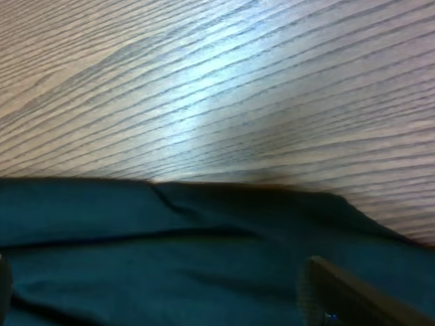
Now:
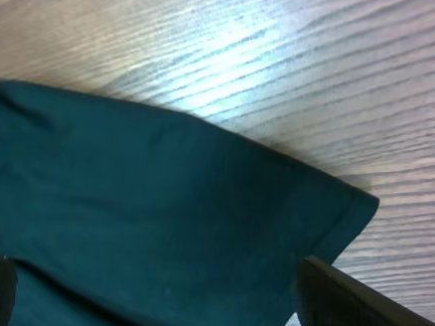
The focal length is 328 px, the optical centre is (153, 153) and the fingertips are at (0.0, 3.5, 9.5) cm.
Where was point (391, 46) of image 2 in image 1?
[385, 10]
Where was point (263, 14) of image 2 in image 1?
out of view
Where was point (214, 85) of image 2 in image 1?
[209, 56]
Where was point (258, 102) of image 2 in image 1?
[253, 72]
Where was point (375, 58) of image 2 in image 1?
[369, 23]
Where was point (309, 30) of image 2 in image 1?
out of view
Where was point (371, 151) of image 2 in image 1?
[366, 116]
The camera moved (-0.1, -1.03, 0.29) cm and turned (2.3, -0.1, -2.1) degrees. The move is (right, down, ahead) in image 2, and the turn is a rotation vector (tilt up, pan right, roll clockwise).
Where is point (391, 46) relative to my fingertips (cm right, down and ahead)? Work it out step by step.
Match in image 1: (385, 10)
Lens distortion: small, but the point shifts too little to triangulate reliably
Depth by eye ≈ 22.8 cm
Right of the camera ≈ 16.8 cm
Down from the camera ≈ -7.5 cm
From the fingertips = (right, down, depth) - fingertips = (16.8, -7.5, 22.8) - (0.0, 3.5, 9.5) = (16.8, -11.0, 13.3) cm
Between the fingers? no
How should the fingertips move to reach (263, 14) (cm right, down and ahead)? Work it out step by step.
Match in image 1: out of view, so can't triangulate
Depth by eye ≈ 24.8 cm
Right of the camera = (x - centre x) · depth / focal length = (263 - 153) · 24.8 / 328 = 8.3 cm
Down from the camera = (y - centre y) · depth / focal length = (14 - 153) · 24.8 / 328 = -10.5 cm
From the fingertips = (right, down, depth) - fingertips = (8.3, -10.5, 24.8) - (0.0, 3.5, 9.5) = (8.3, -14.0, 15.3) cm
Between the fingers? no
